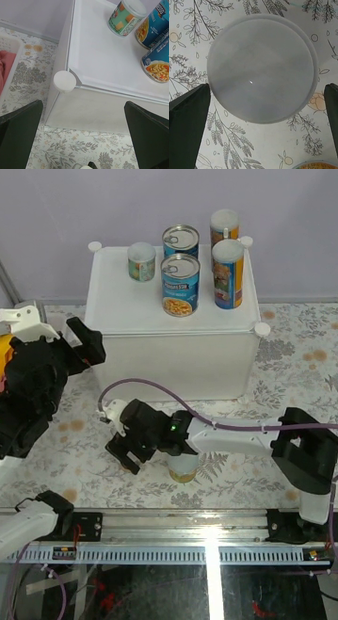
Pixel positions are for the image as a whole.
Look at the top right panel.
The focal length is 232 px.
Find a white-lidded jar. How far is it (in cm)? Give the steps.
Position in the image: (262, 67)
Endpoints: (207, 69), (318, 69)
Size in the image = 318 − 207 = 111 px
True size ≈ 6.5 cm
Depth = focal length × true size ÷ size in the image = 232 × 6.5 ÷ 111 = 13.6 cm
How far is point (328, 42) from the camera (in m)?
0.198
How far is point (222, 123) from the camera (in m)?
0.224
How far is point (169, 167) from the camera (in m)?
0.089
